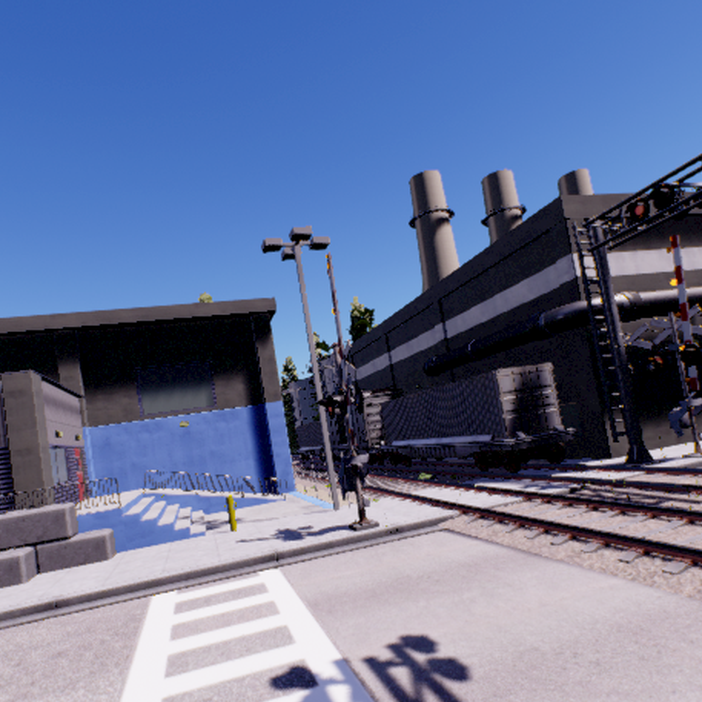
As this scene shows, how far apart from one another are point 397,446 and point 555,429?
10.5 meters

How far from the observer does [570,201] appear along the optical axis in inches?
852

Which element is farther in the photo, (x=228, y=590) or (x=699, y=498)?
(x=699, y=498)

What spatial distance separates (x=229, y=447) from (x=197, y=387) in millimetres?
3705

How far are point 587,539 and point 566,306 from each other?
1286 cm

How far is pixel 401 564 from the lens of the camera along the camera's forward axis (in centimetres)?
1011

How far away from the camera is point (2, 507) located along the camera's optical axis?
50.7 ft

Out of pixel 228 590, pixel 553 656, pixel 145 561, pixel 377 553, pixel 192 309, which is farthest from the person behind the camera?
pixel 192 309

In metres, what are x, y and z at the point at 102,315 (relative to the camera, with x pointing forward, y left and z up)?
(24.53, 12.62, 1.67)

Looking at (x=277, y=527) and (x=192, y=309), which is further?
(x=192, y=309)

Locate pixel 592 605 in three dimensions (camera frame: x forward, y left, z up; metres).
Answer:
(6.81, -3.41, -3.65)

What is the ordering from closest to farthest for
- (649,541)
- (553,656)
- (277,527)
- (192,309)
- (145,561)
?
1. (553,656)
2. (649,541)
3. (145,561)
4. (277,527)
5. (192,309)

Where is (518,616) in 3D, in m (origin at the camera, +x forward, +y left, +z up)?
(6.76, -2.38, -3.81)

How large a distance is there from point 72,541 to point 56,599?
3.91m

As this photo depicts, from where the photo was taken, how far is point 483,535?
11.2 metres

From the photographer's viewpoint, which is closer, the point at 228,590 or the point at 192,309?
the point at 228,590

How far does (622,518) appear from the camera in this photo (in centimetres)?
1075

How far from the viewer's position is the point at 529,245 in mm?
23875

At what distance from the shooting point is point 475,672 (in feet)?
17.7

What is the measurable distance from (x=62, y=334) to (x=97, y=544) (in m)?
14.2

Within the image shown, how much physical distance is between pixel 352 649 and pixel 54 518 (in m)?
11.4

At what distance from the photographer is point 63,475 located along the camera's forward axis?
19.4m

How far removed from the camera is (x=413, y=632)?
6.68 m
